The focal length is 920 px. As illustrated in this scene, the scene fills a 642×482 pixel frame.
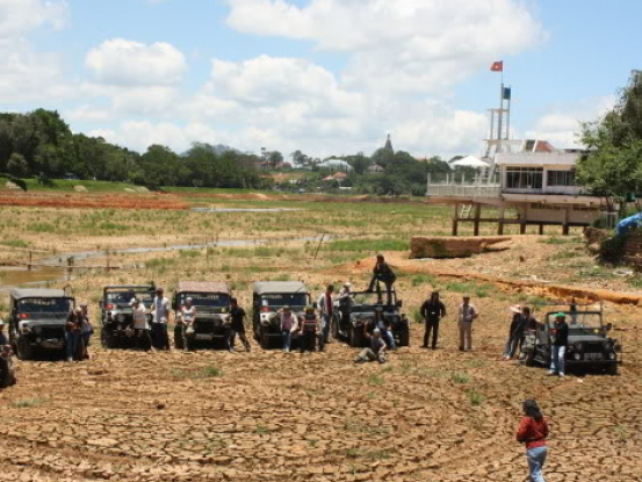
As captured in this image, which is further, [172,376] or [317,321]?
[317,321]

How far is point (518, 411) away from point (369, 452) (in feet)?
14.8

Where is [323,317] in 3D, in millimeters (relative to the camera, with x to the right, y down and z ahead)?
(62, 2118, 25547)

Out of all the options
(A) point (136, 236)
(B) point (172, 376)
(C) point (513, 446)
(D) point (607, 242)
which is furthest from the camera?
(A) point (136, 236)

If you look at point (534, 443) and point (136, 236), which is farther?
point (136, 236)

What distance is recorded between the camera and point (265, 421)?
17003 mm

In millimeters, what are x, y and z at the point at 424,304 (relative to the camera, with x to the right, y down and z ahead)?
(2858, 1771, 25755)

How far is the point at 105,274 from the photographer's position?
4555 centimetres

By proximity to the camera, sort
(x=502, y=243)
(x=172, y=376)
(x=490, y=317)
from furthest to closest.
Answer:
(x=502, y=243), (x=490, y=317), (x=172, y=376)

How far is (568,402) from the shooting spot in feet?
62.8

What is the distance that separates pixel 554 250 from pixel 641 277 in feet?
27.5

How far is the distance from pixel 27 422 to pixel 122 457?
2695 millimetres

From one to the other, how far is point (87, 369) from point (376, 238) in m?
53.8

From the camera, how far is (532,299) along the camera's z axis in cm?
3413

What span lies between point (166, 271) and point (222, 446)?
1268 inches

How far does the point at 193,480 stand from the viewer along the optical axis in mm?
13621

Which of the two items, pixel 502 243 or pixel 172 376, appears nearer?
pixel 172 376

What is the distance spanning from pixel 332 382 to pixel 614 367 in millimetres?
6656

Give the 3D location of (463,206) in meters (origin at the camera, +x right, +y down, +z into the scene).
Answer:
(10.09, -2.46, 66.00)

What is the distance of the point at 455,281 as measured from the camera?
40.7m

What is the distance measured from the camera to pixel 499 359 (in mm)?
24031

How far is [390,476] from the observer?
1409cm

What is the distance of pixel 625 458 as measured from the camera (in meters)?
15.4
